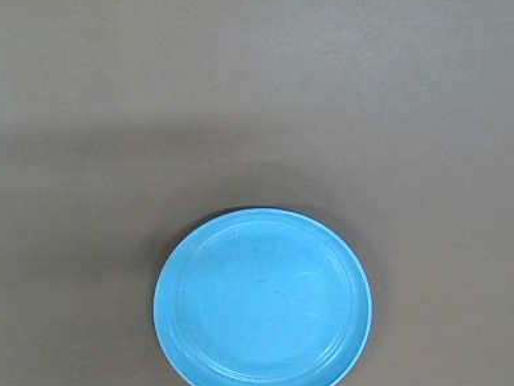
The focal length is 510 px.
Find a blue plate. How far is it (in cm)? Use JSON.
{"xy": [265, 304], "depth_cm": 48.4}
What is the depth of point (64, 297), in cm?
48.6
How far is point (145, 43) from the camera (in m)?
0.430
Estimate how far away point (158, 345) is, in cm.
49.8
